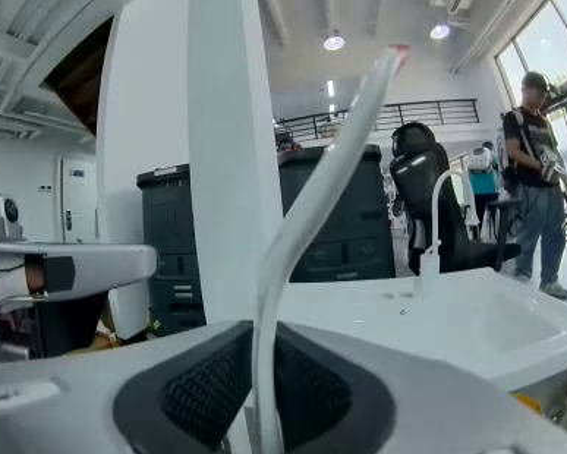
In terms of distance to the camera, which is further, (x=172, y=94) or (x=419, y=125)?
(x=172, y=94)

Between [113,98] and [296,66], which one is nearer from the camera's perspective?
[113,98]

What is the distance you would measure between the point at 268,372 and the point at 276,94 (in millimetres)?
6695

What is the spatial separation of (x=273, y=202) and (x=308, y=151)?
14.45 inches

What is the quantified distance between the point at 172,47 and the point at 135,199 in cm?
139.0

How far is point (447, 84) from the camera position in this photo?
4.694 metres

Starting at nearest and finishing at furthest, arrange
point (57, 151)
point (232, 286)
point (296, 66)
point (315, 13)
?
point (232, 286) → point (57, 151) → point (315, 13) → point (296, 66)

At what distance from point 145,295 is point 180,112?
4.680 feet

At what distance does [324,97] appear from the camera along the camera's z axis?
5.571 m

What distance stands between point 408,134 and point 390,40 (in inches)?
244.67

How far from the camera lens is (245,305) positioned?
1.889ft

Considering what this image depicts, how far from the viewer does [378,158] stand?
982mm

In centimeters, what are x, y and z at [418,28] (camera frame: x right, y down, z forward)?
(366.5, -503.8, 408.6)

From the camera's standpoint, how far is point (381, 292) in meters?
0.640

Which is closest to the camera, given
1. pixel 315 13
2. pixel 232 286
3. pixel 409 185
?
pixel 232 286

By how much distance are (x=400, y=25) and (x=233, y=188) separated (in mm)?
6861

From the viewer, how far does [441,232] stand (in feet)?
3.271

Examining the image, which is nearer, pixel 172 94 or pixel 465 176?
pixel 465 176

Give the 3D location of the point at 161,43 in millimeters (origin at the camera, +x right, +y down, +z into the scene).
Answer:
(-944, -1464, 1272)

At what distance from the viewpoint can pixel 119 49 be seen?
92.6 cm

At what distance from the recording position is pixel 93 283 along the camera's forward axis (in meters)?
0.099

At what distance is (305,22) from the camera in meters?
4.294

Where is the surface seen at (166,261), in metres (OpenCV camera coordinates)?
(-0.574, 0.177, 1.003)
